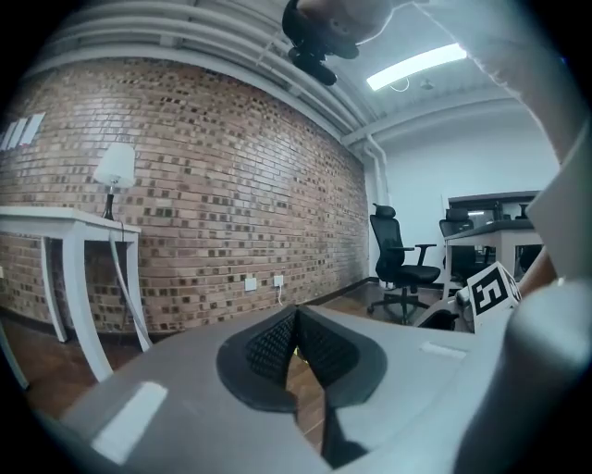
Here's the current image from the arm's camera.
The distance from the camera to the point at (301, 259) minus the distance to the point at (181, 269) comes out to 2.1 feet.
The distance from the camera to the point at (228, 116) is 3.0 feet.
Measured point to point, the point at (399, 291) and the point at (228, 116) are 9.5 feet apart.
Comparing the point at (304, 210) with the point at (399, 291), the object at greater depth is the point at (399, 291).
Of the point at (218, 290) and the point at (280, 136), the camera is farther from the point at (280, 136).
